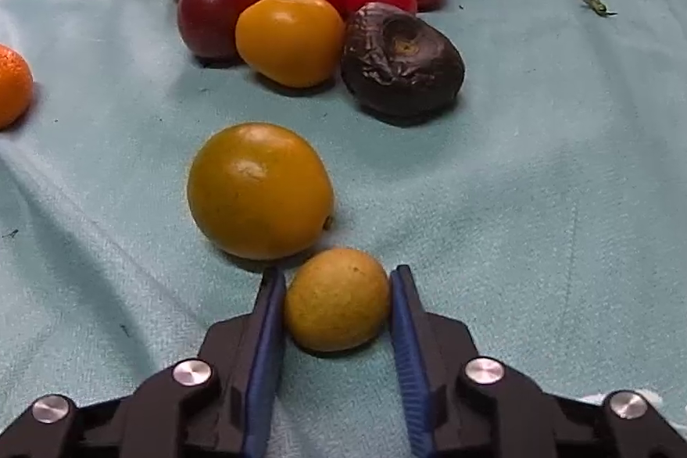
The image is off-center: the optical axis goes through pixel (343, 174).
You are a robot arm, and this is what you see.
Measured from the camera, what are the coordinates of the small green scrap along x right, y down, z forward? Please use centimeters. Answer: (13.6, -8.2, 21.9)
Identify the larger yellow-orange citrus and give its position relative to the camera as x, y, z in centimeters, using the axes x right, y down, z forward. Answer: (-2.0, 0.8, 11.9)
